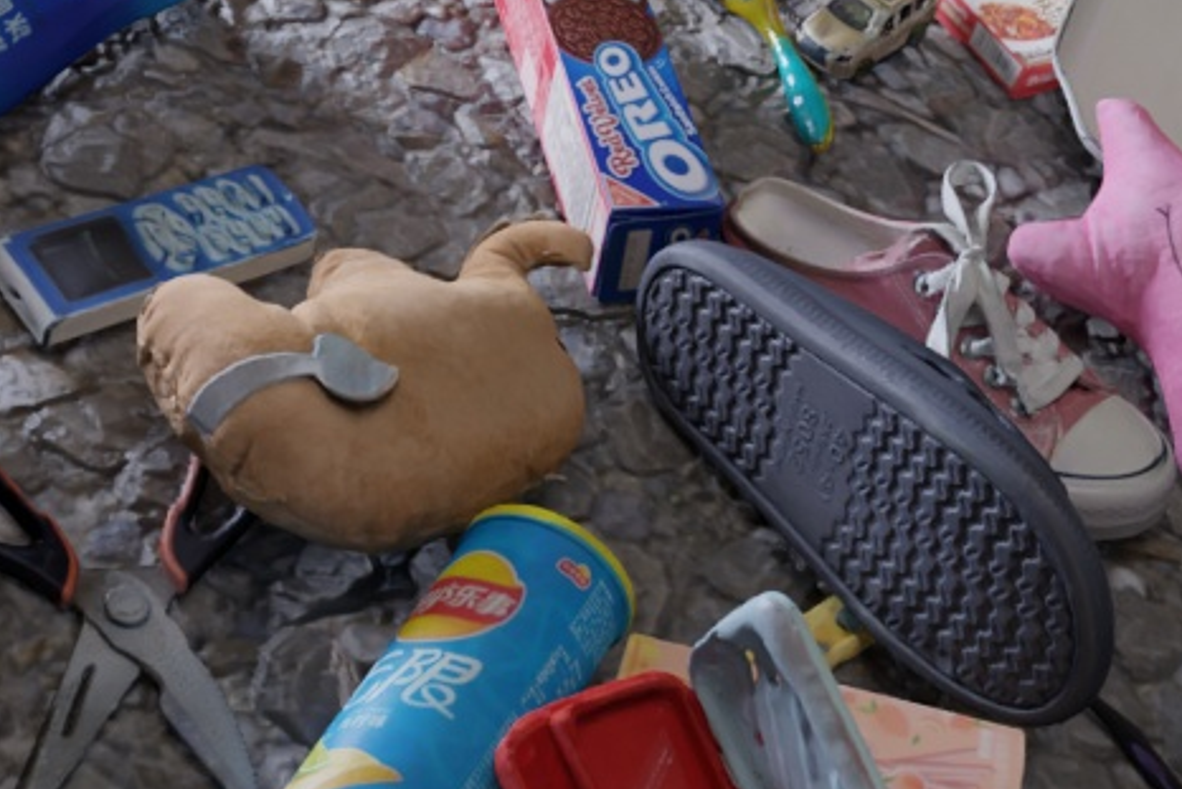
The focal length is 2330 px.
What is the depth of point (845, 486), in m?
0.90
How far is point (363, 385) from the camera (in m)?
0.87
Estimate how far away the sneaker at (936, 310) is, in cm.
101.6
